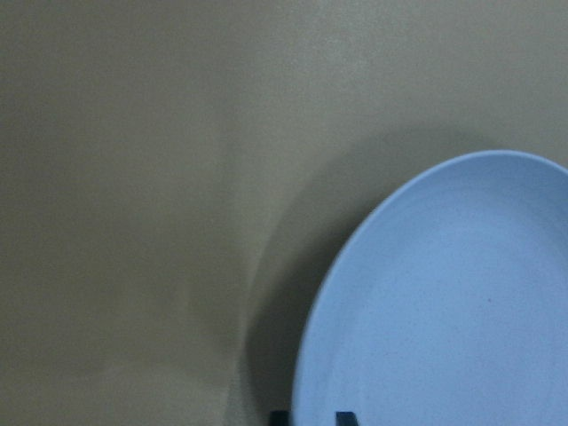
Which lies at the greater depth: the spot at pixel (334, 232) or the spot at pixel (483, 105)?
spot at pixel (483, 105)
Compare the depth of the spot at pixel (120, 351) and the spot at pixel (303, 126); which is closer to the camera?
spot at pixel (120, 351)
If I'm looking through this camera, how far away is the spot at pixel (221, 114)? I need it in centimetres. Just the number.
18.0
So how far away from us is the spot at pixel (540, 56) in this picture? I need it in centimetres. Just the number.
24.7
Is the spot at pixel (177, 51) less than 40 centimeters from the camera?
yes
